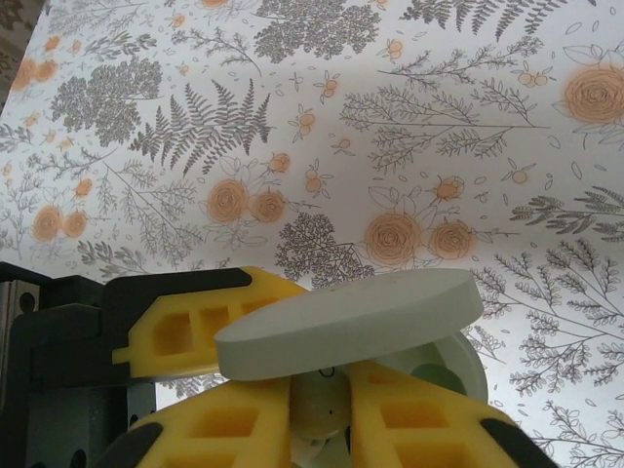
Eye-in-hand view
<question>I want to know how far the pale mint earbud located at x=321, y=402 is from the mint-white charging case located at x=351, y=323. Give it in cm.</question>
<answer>approx 2.6 centimeters</answer>
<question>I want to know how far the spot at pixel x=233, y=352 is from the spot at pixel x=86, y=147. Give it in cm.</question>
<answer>approx 42.1 centimeters</answer>
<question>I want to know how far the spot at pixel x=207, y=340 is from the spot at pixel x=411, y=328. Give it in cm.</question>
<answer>approx 5.6 centimeters</answer>
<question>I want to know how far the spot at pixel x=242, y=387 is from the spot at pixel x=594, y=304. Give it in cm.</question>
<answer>approx 24.6 centimeters</answer>
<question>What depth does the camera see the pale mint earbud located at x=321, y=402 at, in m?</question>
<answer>It's 0.084 meters away.</answer>
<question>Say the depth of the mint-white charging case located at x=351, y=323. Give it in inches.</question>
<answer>It's roughly 2.7 inches from the lens.</answer>
